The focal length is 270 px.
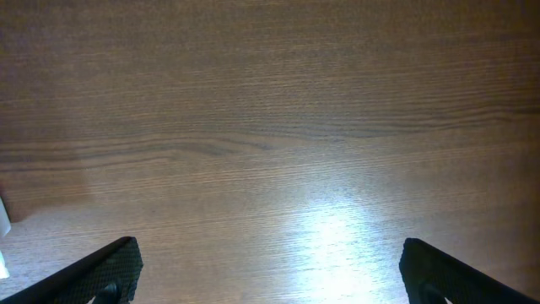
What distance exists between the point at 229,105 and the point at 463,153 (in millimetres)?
266

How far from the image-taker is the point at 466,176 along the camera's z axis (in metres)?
0.315

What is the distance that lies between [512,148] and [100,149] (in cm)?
44.8

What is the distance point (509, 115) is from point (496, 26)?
0.097 meters

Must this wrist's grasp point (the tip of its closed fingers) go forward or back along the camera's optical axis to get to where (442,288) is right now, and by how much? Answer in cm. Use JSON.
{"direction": "back", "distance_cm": 2.2}

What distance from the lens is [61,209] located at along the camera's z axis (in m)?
0.277

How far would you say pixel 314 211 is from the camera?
0.307m

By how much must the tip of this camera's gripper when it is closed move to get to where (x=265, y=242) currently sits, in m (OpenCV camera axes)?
(-0.002, 0.069, 0.216)

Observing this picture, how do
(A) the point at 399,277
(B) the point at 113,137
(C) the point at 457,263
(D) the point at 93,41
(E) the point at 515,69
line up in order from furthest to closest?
(A) the point at 399,277 → (E) the point at 515,69 → (B) the point at 113,137 → (D) the point at 93,41 → (C) the point at 457,263

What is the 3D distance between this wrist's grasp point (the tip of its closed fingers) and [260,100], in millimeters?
195

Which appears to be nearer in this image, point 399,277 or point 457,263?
point 457,263

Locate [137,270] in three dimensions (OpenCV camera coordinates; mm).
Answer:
(-45, 41, 93)

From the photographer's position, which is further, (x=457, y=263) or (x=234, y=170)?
(x=234, y=170)

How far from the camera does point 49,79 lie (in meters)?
0.247

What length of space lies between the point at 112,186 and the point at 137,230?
55mm

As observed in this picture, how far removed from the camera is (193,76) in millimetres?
258

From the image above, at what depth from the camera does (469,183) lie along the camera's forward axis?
0.318 m

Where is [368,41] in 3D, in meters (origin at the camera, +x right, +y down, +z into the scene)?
(0.099, -0.107, 0.267)

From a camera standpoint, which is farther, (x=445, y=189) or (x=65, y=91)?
(x=445, y=189)

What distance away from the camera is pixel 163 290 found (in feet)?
1.029

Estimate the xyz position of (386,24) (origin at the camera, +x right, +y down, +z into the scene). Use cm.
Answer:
(11.6, -12.3, 26.4)

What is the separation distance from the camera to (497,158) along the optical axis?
314 mm

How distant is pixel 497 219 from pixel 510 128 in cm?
11.5

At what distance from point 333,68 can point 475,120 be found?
17.3 centimetres

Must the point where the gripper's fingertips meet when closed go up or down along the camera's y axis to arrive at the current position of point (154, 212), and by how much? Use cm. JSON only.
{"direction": "down", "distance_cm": 3.0}

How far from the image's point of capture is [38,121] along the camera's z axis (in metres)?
0.254

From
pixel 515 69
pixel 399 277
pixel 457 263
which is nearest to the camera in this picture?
pixel 457 263
